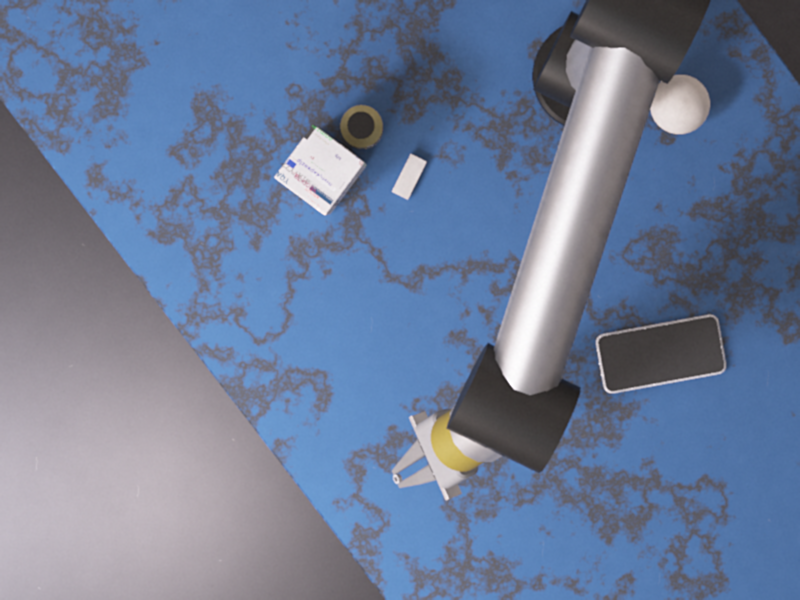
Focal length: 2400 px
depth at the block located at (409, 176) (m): 2.7
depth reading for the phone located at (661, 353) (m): 2.7
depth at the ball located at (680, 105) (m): 2.7
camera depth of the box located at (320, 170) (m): 2.5
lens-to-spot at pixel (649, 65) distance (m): 2.3
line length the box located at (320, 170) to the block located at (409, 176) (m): 0.2
